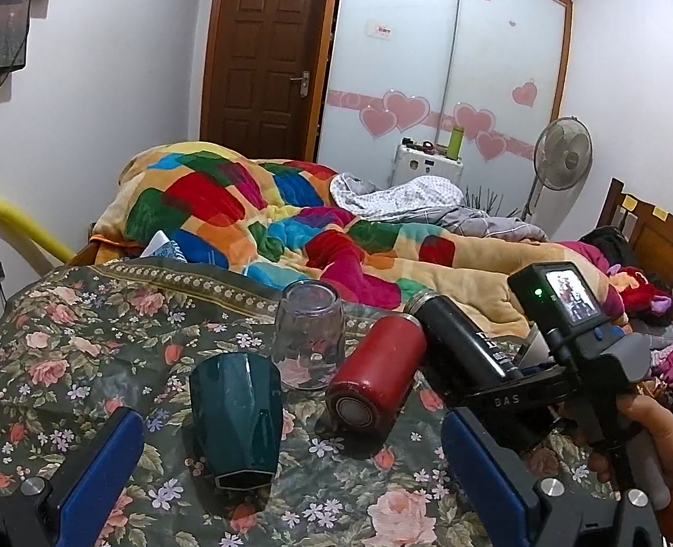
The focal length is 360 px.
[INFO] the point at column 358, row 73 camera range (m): 1.87
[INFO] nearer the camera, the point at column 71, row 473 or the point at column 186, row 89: point at column 71, row 473
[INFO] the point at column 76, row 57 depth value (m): 1.00
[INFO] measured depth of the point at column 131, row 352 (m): 0.33
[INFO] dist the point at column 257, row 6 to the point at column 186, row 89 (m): 0.86
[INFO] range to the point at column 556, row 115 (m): 1.87
